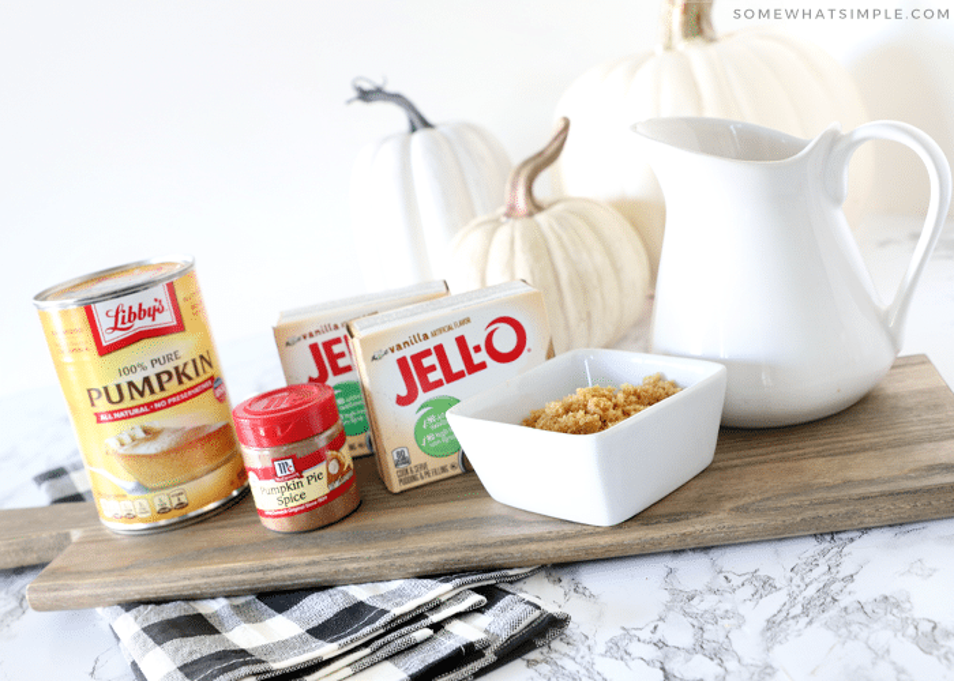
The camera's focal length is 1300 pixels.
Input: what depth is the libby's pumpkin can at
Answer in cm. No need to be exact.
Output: 59
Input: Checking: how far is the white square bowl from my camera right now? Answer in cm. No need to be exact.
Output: 52
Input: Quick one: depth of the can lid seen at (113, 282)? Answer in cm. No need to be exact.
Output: 60
